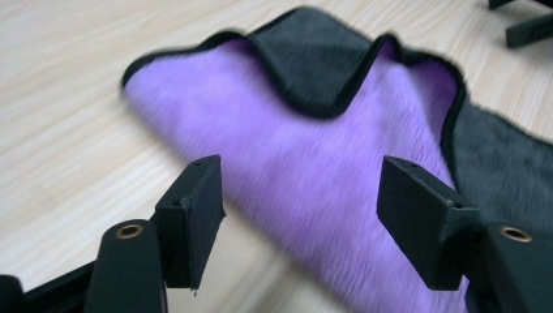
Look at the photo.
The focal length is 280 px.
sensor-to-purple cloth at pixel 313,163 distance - 161 millimeters
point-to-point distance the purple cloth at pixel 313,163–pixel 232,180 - 47 millimeters
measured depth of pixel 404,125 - 190 millimeters
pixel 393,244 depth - 139 millimeters
